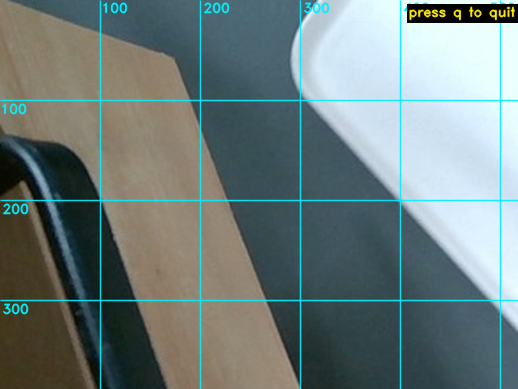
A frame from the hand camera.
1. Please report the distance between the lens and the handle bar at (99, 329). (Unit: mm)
approx. 140 millimeters
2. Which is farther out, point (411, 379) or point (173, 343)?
point (411, 379)
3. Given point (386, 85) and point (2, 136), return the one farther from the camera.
point (386, 85)
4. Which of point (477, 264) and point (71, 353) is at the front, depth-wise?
point (71, 353)
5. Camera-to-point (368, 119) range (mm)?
approx. 405 millimeters
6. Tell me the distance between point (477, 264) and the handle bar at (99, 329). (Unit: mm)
approx. 270 millimeters
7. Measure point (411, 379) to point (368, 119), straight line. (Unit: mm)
approx. 157 millimeters
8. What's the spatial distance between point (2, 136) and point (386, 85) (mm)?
approx. 271 millimeters
